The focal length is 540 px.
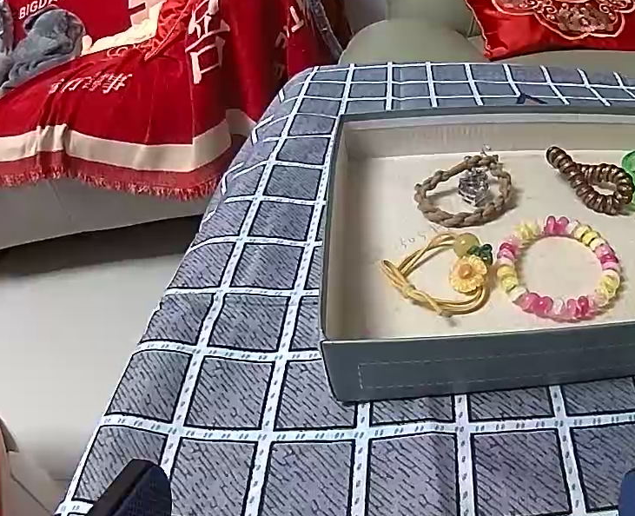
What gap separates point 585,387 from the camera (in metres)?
0.20

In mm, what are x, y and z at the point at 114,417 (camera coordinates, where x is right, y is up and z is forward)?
(-91, -67, 216)

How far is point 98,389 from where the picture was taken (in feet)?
3.33

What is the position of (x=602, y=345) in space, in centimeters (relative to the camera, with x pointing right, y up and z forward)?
(10.8, -3.2, 18.1)

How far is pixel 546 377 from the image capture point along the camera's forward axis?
19.6cm

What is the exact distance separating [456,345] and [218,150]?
33.33 inches

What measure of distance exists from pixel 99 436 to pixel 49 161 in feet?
3.20

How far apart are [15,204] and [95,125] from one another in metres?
0.32

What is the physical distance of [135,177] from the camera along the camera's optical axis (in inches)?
40.75

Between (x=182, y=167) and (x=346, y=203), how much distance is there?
2.444 feet

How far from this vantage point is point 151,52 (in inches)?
41.47

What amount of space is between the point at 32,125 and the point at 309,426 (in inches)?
42.03

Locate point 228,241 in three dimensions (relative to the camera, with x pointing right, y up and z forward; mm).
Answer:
(-52, 10, 310)

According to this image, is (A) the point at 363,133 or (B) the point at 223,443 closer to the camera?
(B) the point at 223,443

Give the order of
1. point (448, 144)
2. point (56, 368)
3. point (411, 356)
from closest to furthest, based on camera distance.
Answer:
point (411, 356) < point (448, 144) < point (56, 368)

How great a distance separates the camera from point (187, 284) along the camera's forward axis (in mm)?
285

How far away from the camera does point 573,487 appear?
16.1cm

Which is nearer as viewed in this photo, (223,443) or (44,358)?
(223,443)

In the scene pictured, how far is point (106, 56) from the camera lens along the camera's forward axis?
3.849 ft

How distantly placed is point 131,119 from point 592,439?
1.00 meters

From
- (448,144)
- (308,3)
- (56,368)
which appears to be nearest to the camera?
(448,144)

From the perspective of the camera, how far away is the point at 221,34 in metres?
0.88
